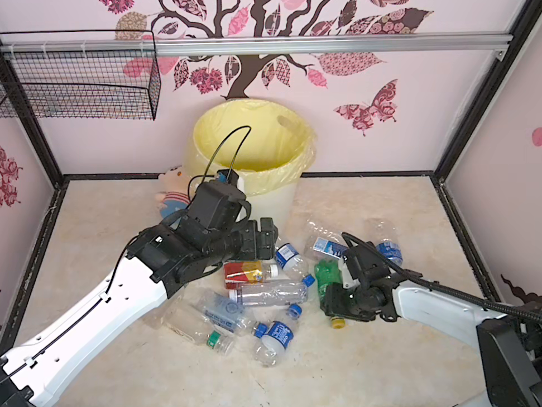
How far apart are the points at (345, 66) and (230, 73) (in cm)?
29.1
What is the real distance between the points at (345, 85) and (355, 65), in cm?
5.9
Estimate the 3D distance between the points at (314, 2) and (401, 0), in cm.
19.2
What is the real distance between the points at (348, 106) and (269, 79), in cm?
24.5
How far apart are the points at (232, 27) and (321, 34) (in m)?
0.212
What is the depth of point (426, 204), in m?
1.168
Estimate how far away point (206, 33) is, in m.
0.944
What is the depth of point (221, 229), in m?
0.550
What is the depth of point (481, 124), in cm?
109.9
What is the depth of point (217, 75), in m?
1.034
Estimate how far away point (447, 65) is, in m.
1.050
